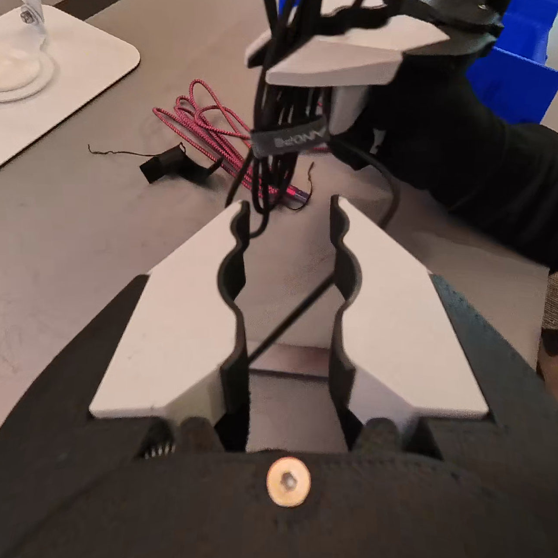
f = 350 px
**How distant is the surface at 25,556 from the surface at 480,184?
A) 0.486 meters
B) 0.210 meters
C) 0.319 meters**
C)

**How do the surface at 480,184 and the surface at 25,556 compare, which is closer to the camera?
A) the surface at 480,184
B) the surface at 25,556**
B)

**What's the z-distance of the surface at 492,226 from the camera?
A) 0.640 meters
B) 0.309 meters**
B)

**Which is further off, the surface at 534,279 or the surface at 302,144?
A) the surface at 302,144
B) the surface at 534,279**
B)

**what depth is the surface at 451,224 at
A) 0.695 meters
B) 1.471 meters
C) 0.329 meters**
C)

